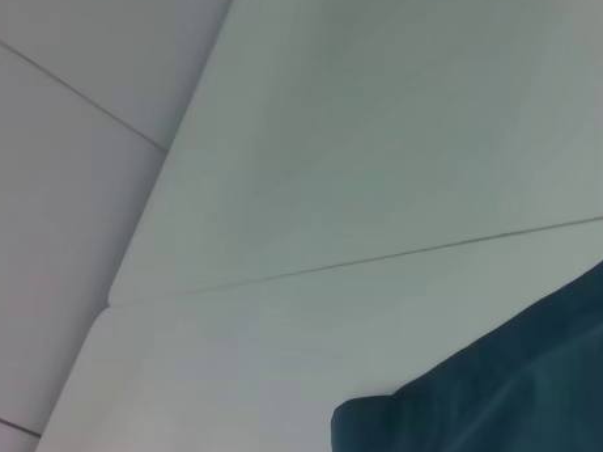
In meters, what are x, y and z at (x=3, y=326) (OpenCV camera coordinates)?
(-0.326, 0.110, 0.906)

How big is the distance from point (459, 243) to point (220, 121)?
1.626 ft

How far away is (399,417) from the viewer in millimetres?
508

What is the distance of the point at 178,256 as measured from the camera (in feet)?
2.86

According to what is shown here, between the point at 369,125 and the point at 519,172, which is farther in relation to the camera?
the point at 369,125

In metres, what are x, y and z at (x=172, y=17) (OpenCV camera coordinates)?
(-0.176, -0.283, 1.084)

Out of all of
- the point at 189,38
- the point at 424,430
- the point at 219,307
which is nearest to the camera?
the point at 424,430

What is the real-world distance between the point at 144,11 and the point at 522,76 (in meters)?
0.63

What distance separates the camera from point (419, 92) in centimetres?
67.4

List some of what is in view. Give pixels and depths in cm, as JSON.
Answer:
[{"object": "tiled floor", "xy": [30, 139], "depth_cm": 94.9}]

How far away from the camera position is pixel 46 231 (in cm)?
94.6

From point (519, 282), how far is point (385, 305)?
4.57 inches

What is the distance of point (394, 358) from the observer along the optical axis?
0.54m

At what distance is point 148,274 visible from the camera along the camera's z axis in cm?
90.7

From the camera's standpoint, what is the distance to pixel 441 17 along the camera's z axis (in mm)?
709

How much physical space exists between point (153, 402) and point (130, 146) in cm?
38.6

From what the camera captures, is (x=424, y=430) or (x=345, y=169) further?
(x=345, y=169)

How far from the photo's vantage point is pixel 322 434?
0.56 meters
